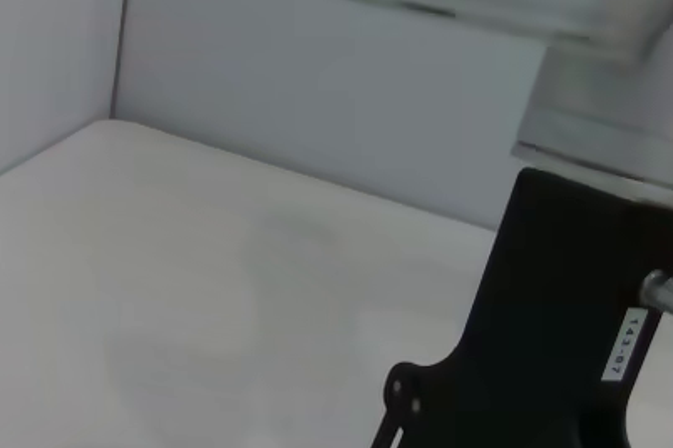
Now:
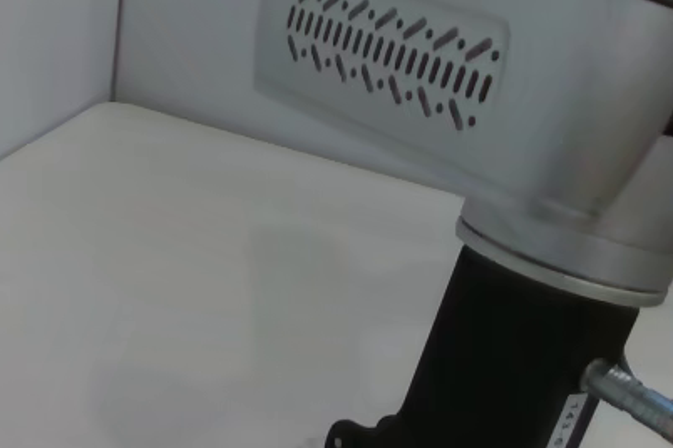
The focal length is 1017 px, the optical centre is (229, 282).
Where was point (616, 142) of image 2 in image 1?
moved
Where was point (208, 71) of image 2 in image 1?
[207, 89]
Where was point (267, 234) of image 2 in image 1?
[263, 253]
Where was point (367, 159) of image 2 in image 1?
[364, 180]
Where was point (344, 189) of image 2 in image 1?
[340, 209]
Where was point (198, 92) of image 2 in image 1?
[197, 111]
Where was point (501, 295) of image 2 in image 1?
moved
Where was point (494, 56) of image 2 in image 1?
moved
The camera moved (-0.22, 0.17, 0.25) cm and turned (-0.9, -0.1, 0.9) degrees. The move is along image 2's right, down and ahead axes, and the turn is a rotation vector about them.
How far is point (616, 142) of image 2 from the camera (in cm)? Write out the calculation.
Match in image 1: it moved, so can't triangulate
Depth ≈ 19.8 cm
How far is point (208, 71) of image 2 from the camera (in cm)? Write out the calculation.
Match in image 1: (207, 89)
Lens distortion: small
Without the rotation = (207, 89) rotated by (0.9, 0.1, -0.9) degrees = (206, 73)
Parallax in x = 206 - 208 = -2 px, too small to triangulate
Depth ≈ 79.3 cm
